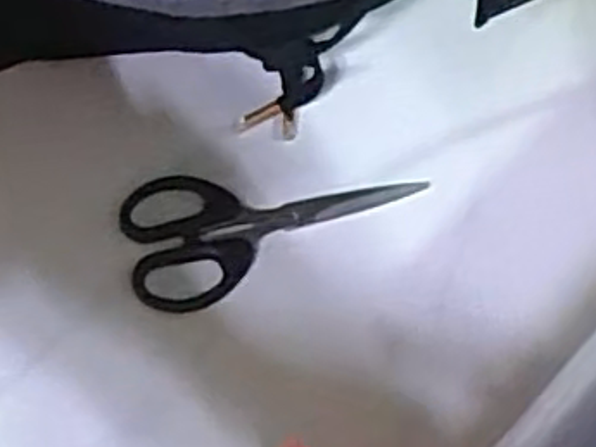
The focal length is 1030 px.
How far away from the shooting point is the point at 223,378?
0.427 metres

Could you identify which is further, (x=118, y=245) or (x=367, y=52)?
(x=367, y=52)

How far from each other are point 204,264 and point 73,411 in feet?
0.263

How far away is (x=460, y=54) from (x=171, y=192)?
0.539 ft

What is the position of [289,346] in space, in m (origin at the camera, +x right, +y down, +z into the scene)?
(-0.003, 0.050, 0.434)

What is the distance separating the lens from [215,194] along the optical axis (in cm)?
46.3

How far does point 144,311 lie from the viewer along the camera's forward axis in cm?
44.3

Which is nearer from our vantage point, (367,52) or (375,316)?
(375,316)

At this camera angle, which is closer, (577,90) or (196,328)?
(196,328)

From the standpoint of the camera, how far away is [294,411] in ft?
1.381

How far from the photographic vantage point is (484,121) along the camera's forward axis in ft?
1.628

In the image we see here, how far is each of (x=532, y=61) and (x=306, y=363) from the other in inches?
7.75

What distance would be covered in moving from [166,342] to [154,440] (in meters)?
0.041

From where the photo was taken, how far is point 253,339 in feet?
1.425

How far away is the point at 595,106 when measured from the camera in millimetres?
496

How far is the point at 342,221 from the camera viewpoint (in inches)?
18.23

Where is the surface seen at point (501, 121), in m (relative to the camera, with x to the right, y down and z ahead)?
(0.099, -0.049, 0.496)

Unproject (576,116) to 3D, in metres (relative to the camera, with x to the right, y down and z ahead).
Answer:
(0.135, -0.052, 0.494)

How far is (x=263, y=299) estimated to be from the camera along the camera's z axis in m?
0.442

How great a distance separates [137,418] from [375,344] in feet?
0.335

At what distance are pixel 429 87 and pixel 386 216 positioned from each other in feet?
0.256
